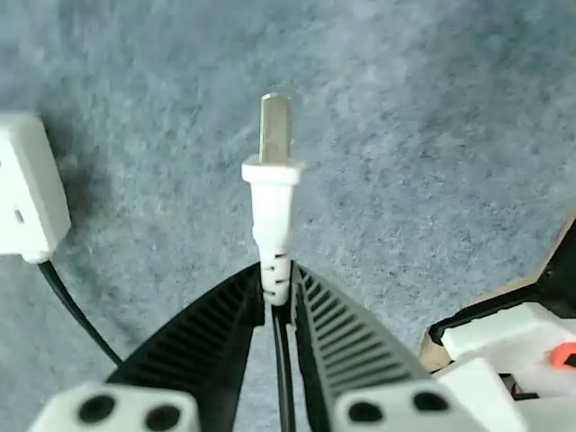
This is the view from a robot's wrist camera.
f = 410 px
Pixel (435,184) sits 7.1 in from the camera.
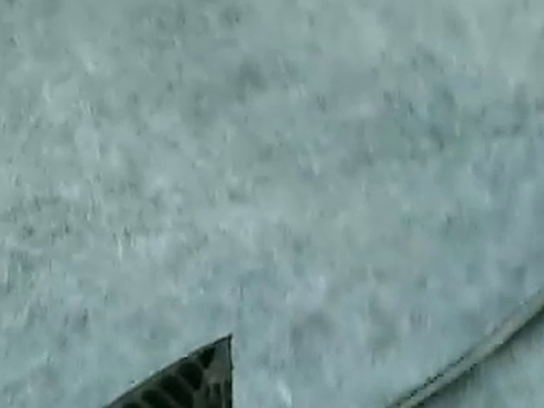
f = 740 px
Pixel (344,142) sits 8.4 in from the camera.
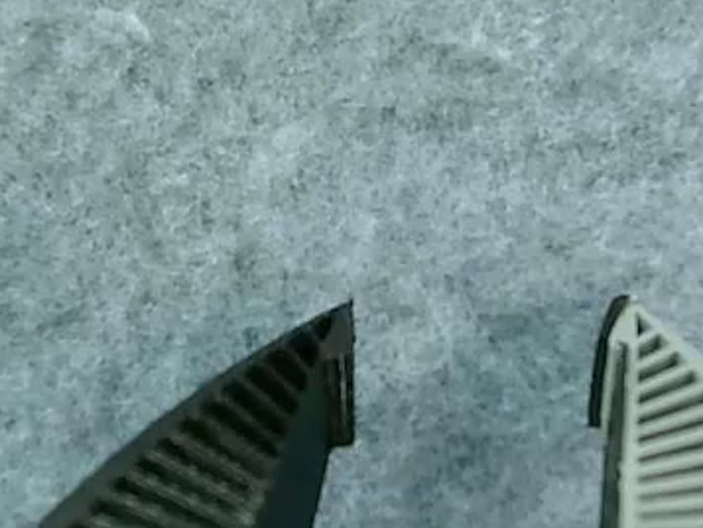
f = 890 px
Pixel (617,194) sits 5.0 in from the camera.
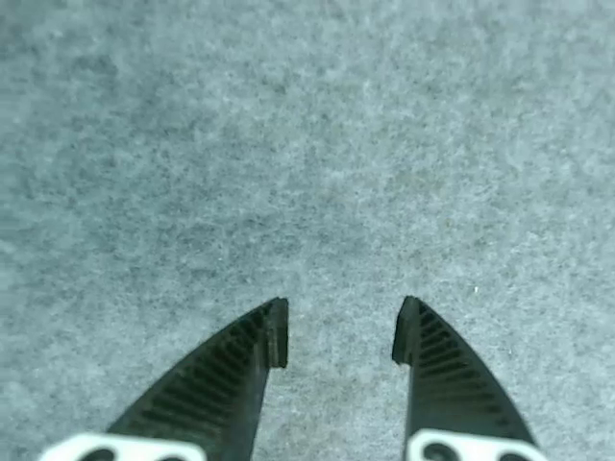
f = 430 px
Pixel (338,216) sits 5.6 in from the camera.
